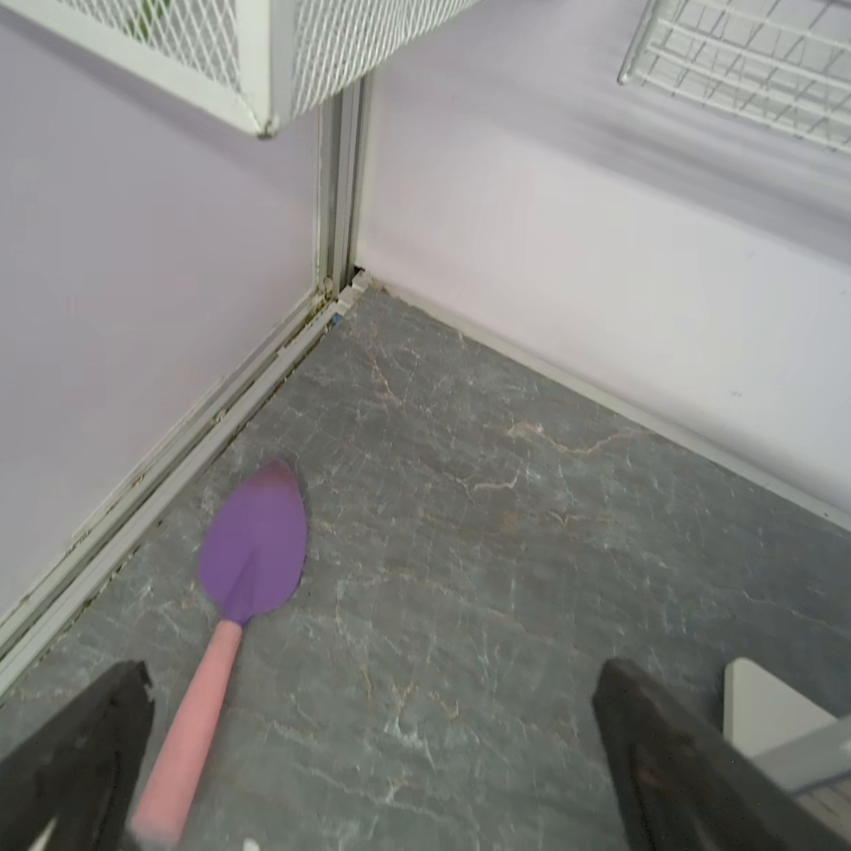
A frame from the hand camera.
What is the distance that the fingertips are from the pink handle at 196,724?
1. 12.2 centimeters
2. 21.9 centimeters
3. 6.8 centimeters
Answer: 2
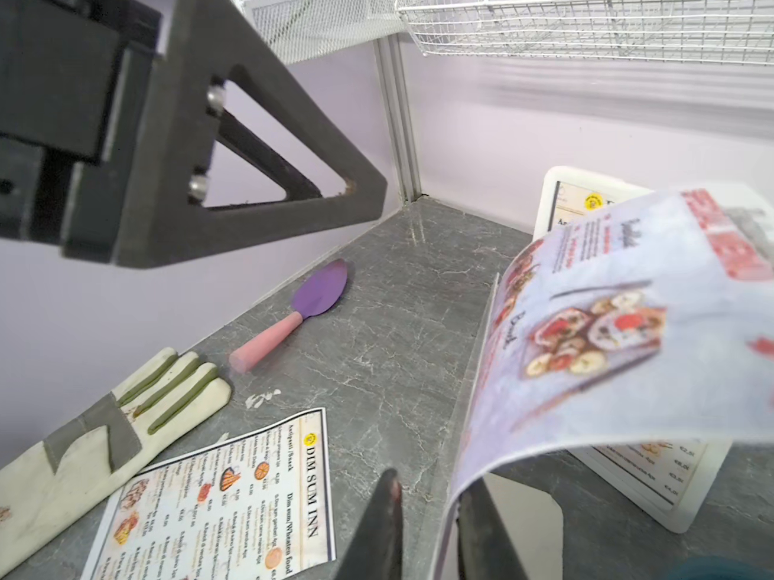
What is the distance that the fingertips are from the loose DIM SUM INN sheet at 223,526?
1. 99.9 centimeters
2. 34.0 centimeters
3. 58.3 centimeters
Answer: 2
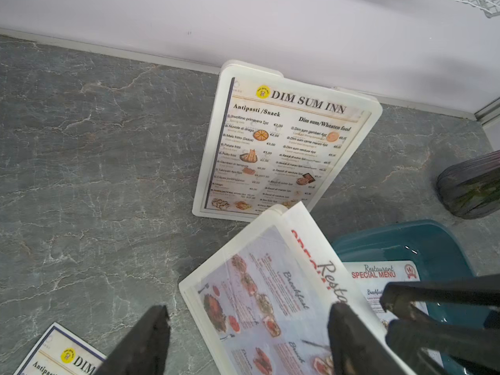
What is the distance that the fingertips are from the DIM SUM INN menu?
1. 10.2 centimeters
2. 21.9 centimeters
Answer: 2
